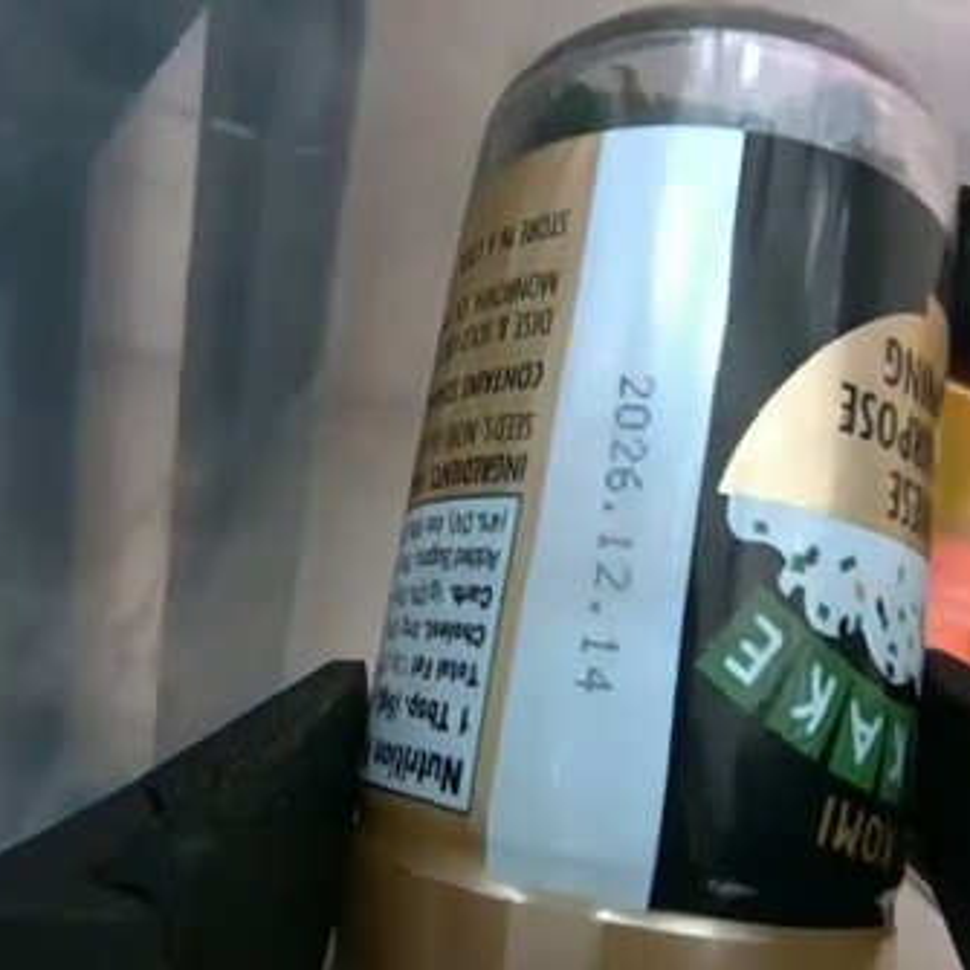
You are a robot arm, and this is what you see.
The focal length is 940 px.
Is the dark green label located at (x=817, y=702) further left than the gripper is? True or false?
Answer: False
